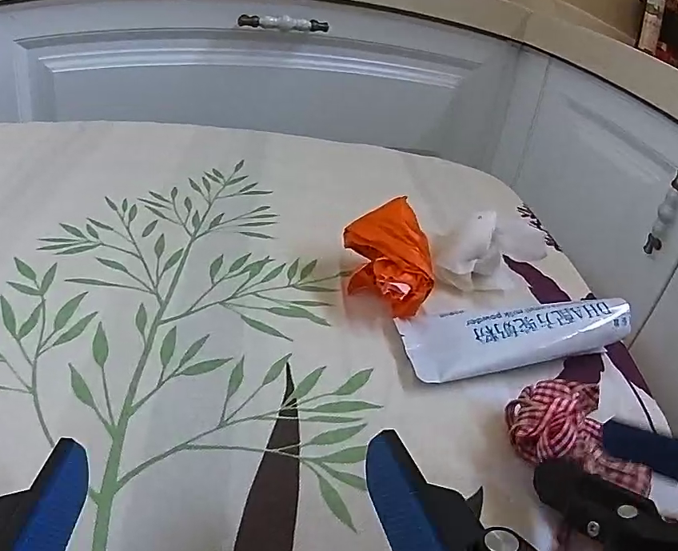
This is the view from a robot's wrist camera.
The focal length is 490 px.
[request] Depth to point column 84, row 362, please. [m] Answer in a sentence.
[reply] I'd say 0.173 m.
[request] the depth at point column 355, row 438? [m] Tell me briefly.
[reply] Roughly 0.174 m.
[request] Need to know the nearer one: point column 383, row 239 or point column 77, row 40. Tell me briefly.
[reply] Should be point column 383, row 239.
[request] How do point column 640, row 225 and point column 245, row 429 compare, which is closer to the camera? Tell me briefly.
[reply] Looks like point column 245, row 429.
[request] Please report the distance between the lens and point column 23, row 225. [m] Answer in a sentence.
[reply] It's roughly 0.242 m from the lens.
